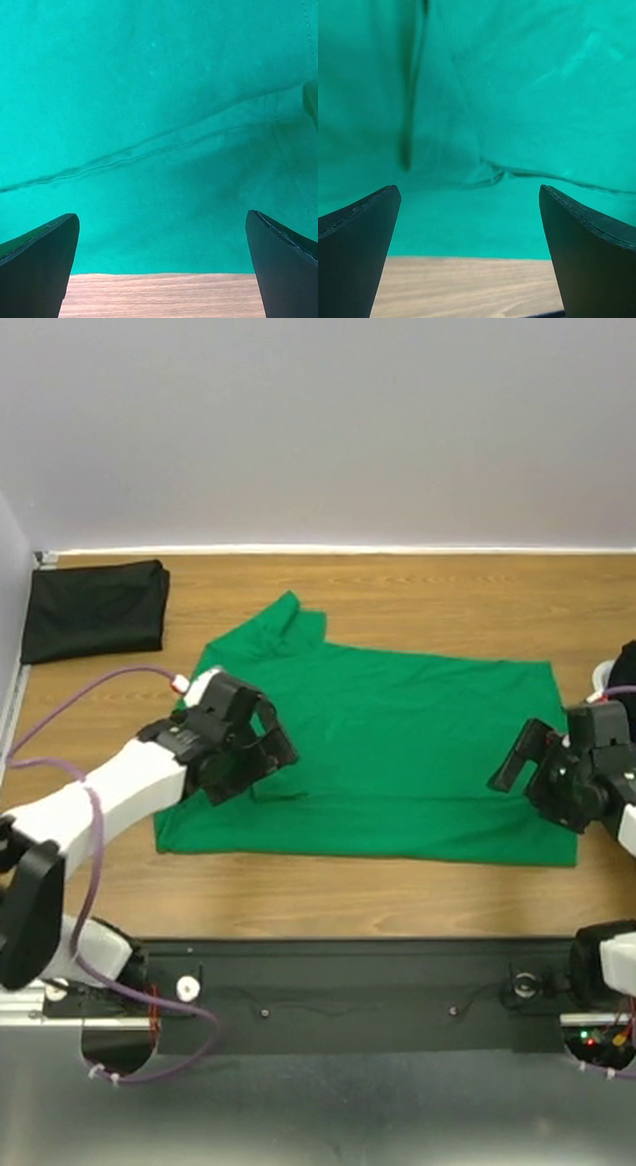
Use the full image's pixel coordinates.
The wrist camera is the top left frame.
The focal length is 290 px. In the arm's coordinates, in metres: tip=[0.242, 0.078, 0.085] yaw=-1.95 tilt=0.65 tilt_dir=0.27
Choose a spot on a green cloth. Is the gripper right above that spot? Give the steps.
Green cloth: at (156, 126)
Going straight down, the gripper lands at: (200, 179)
Error right in the image ~ -0.032 m
Error up in the image ~ 0.034 m
Image right, in the arm's axes = (cos(yaw), sin(yaw)) = (cos(-1.95), sin(-1.95)) = (-0.370, -0.929)
Image up, in the arm's axes = (-sin(yaw), cos(yaw)) = (0.929, -0.370)
Move = error right * image right + error up * image up = -0.032 * (-0.370, -0.929) + 0.034 * (0.929, -0.370) = (0.043, 0.017) m
New position = tip + move = (0.242, 0.078) + (0.043, 0.017) = (0.285, 0.095) m
Length of the move = sqrt(0.043**2 + 0.017**2) = 0.046 m
Lined up (within 0.02 m)? 0.046 >= 0.02, so no
